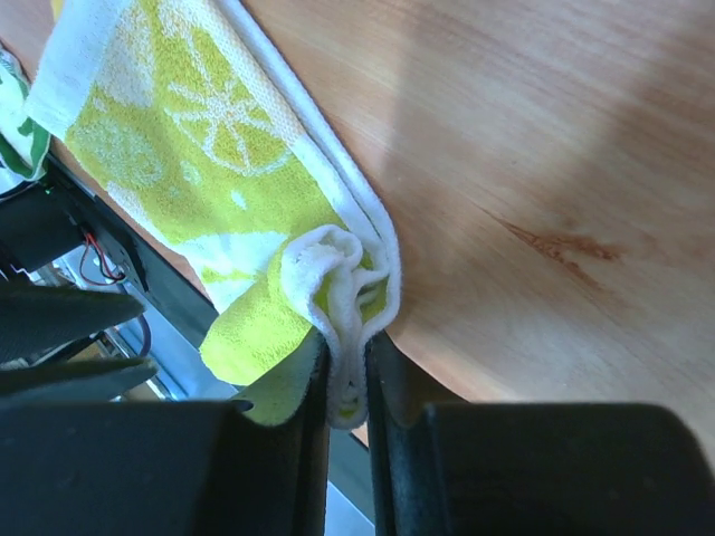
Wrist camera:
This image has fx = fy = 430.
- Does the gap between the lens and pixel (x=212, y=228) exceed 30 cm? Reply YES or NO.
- NO
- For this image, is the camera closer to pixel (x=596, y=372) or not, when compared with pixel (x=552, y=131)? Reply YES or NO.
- NO
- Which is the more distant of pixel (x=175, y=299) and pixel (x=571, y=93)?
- Pixel (x=175, y=299)
